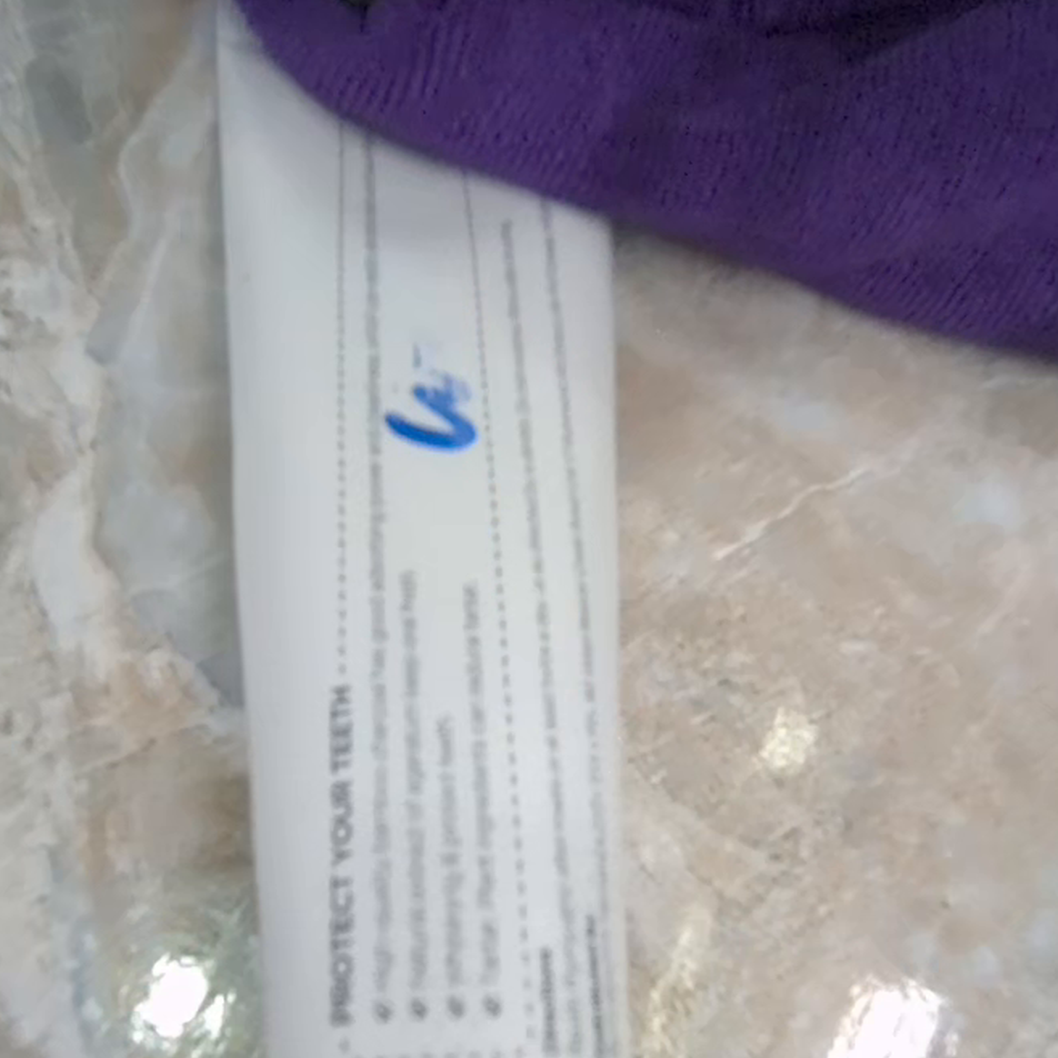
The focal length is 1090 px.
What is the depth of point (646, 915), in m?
0.113
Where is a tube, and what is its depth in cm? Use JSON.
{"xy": [417, 290], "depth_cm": 11.6}
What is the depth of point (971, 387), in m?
0.133
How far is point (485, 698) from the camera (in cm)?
9.7
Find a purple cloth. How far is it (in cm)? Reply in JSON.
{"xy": [900, 15], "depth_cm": 12.6}
